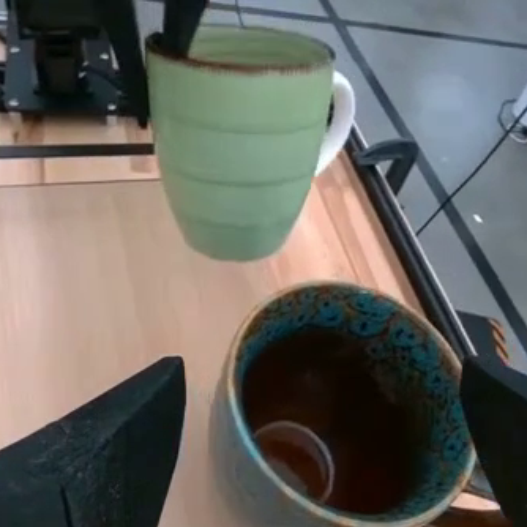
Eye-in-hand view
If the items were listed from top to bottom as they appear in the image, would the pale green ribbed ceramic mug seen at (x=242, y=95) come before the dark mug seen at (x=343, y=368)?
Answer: Yes
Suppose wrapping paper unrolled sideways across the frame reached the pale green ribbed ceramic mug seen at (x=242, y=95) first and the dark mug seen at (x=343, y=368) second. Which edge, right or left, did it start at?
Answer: Left
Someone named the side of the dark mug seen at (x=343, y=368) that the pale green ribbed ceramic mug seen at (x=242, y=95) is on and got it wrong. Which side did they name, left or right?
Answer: Right
